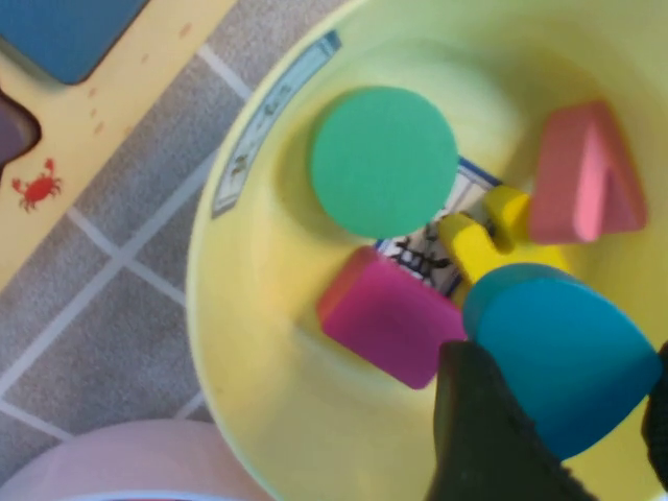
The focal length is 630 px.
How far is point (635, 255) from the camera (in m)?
0.155
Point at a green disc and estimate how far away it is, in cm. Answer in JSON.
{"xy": [384, 160], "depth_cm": 13.9}
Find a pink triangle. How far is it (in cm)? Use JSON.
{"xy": [585, 177], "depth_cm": 14.0}
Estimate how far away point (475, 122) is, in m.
0.154
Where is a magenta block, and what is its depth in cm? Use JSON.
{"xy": [390, 318], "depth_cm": 15.1}
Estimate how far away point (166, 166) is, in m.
0.148
